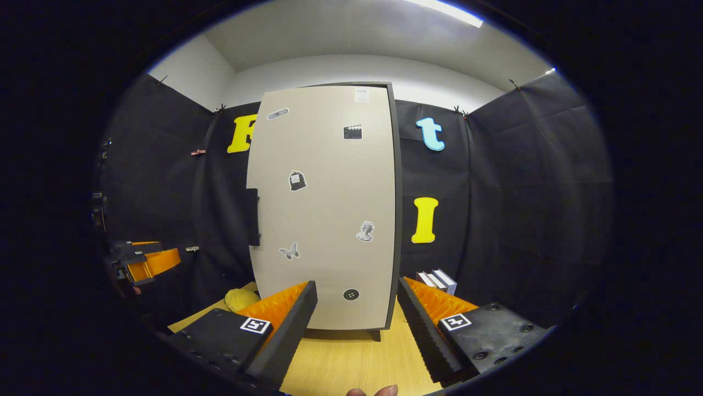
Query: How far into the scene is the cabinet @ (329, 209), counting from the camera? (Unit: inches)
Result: about 14.3in
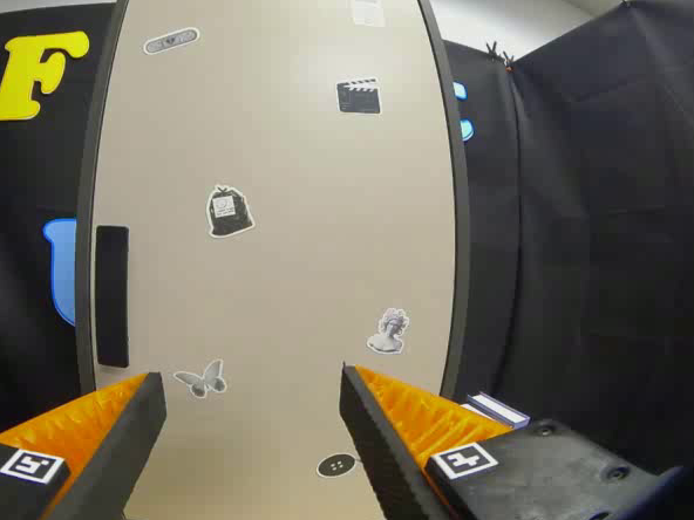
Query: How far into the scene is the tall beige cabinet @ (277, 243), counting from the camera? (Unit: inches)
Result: about 13.1in
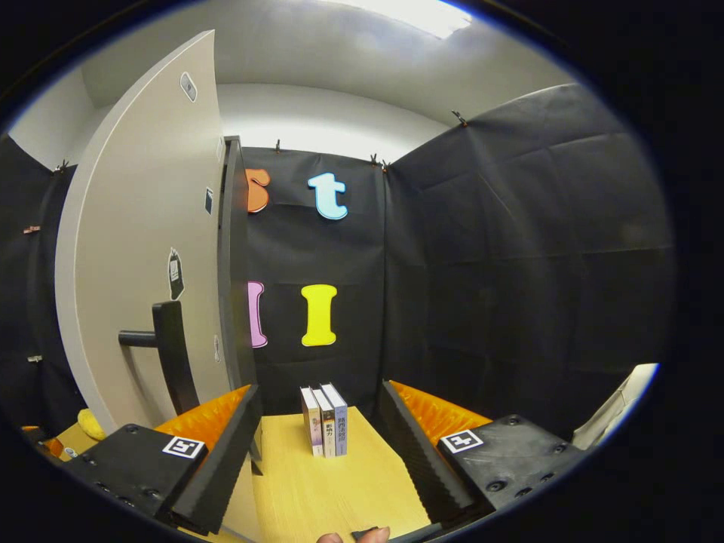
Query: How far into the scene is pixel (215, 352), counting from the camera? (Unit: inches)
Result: about 11.8in
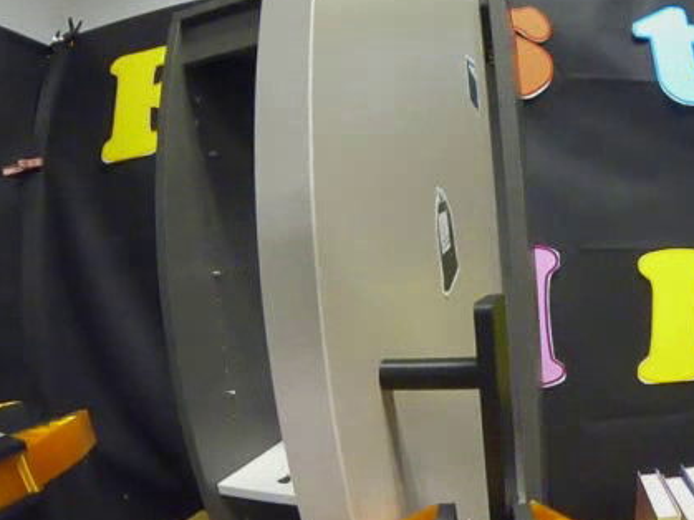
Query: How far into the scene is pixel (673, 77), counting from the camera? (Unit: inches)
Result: about 35.2in
